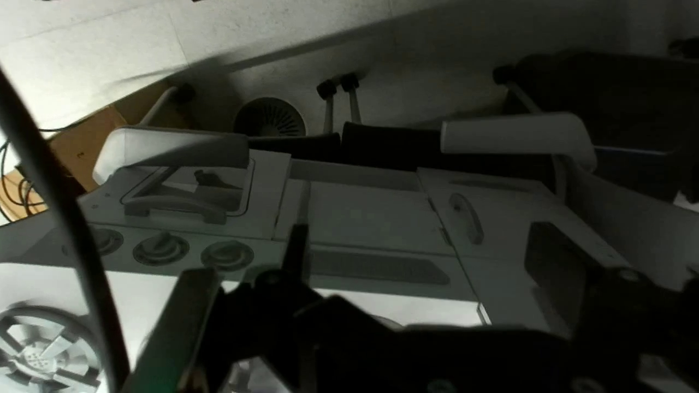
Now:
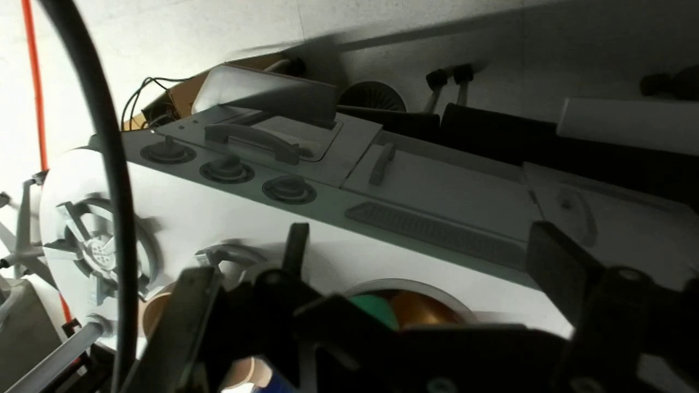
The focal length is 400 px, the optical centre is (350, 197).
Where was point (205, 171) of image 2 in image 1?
[139, 255]
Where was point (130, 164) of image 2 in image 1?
[58, 266]
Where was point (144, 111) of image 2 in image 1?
[19, 167]
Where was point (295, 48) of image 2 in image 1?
[179, 74]
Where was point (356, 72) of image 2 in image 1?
[248, 90]
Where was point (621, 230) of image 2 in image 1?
[500, 220]
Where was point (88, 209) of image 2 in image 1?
[15, 321]
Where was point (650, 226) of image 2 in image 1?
[520, 210]
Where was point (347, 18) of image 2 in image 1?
[228, 39]
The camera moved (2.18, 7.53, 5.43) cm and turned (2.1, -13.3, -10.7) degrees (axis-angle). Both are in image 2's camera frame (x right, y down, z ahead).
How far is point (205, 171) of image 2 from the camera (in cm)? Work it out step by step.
Match in image 1: (139, 255)
Lens distortion: small
With the camera's turn undone = (139, 255) rotated by (-2.1, 13.3, 10.7) degrees = (238, 236)
Parallax in y = 236 - 171 = 65 px
Pixels from centre = 236 - 197 = 39 px
Depth = (focal length · move down - pixels from centre · move ahead) / parallax = (400 · 7.53 - 39 · 5.43) / 65 = (3012 - 211.77) / 65 = 2800.23 / 65 = 43.1 cm
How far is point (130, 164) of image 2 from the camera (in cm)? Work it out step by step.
Match in image 1: (58, 266)
Lens distortion: small
With the camera's turn undone = (58, 266) rotated by (-2.1, 13.3, 10.7) degrees = (173, 231)
Parallax in y = 231 - 164 = 67 px
Pixels from centre = 231 - 197 = 34 px
Depth = (focal length · move down - pixels from centre · move ahead) / parallax = (400 · 7.53 - 34 · 5.43) / 67 = (3012 - 184.62) / 67 = 2827.38 / 67 = 42.2 cm
